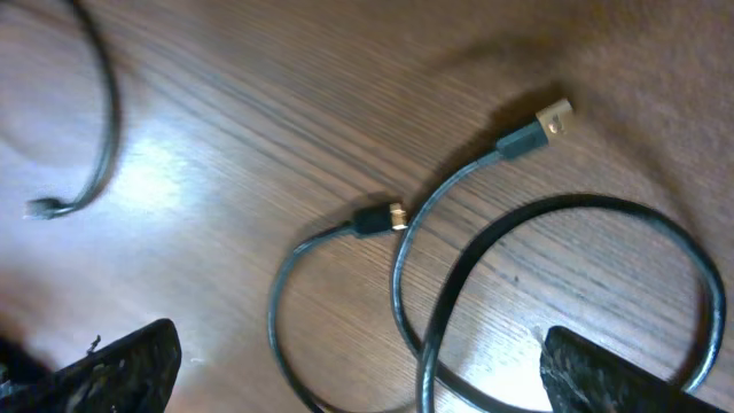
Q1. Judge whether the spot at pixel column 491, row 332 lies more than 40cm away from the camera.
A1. No

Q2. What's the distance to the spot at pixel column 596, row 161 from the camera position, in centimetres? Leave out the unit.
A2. 15.3

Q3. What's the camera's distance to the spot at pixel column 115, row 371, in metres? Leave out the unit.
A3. 0.070

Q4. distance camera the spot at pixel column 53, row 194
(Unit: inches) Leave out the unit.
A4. 11.4

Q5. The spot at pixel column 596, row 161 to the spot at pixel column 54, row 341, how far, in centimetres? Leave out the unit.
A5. 46.2

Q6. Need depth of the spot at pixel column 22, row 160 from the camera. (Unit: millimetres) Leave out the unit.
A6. 293

